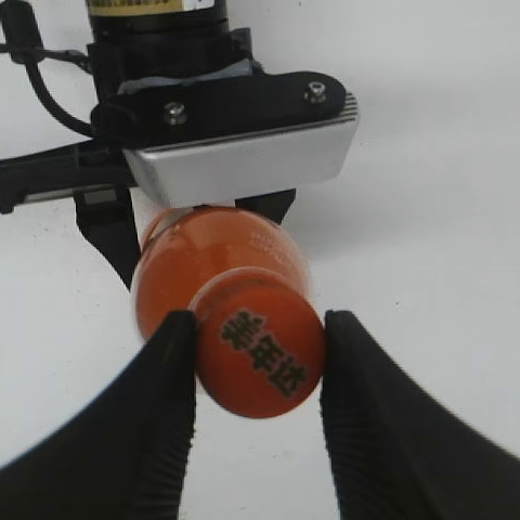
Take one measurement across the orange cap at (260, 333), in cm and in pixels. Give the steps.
Physical span ≈ 3.0 cm
Endpoints: (260, 277), (260, 417)
Span in pixels = 417 - 277 = 140 px
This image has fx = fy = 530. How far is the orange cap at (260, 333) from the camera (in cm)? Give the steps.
Depth = focal length × physical span / span in pixels = 530 × 3.0 / 140 = 11.4 cm
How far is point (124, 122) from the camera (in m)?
0.155
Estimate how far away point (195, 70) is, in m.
0.196
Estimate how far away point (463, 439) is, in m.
0.072
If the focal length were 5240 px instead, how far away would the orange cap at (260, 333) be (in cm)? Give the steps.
Depth = focal length × physical span / span in pixels = 5240 × 3.0 / 140 = 112.3 cm
